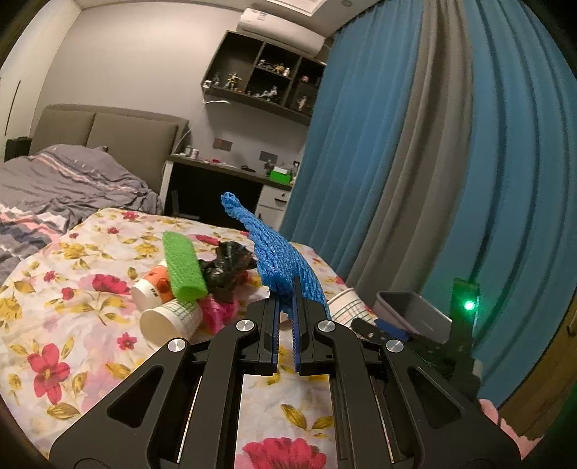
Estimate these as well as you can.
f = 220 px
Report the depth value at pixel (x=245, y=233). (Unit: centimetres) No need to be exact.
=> Close to 78 centimetres.
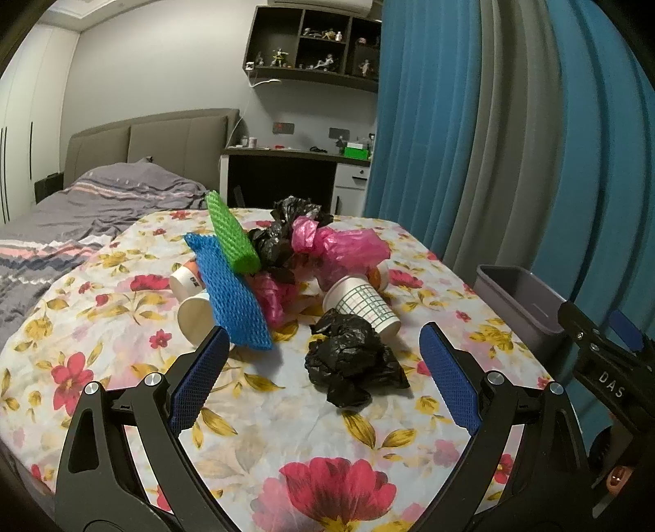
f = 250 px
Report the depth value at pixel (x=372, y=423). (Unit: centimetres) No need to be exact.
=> Close to 19 centimetres.
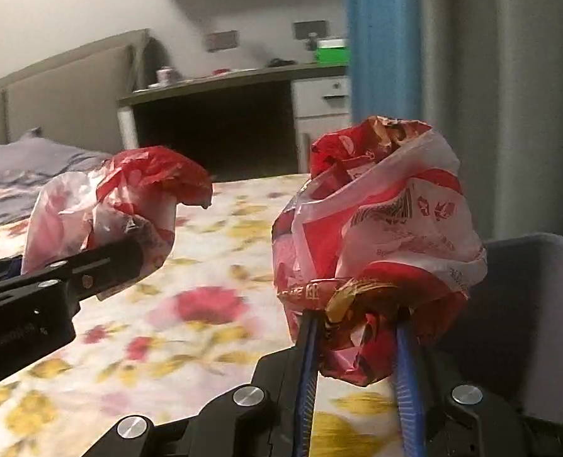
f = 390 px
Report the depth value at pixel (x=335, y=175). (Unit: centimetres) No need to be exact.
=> Close to 13 centimetres.
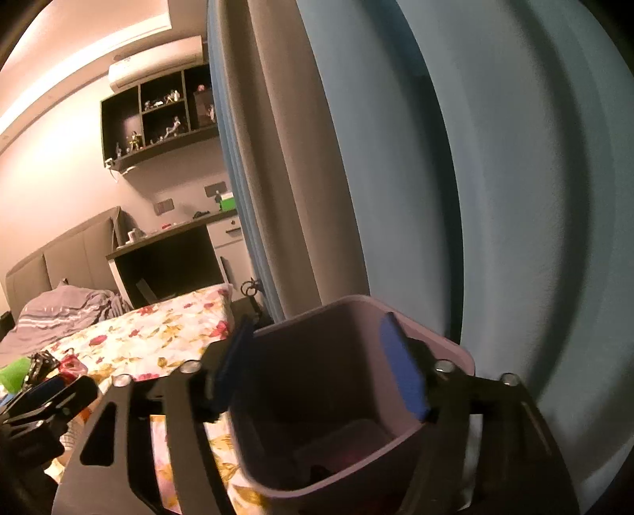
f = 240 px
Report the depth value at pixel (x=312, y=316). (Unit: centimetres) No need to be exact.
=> Close to 35 centimetres.
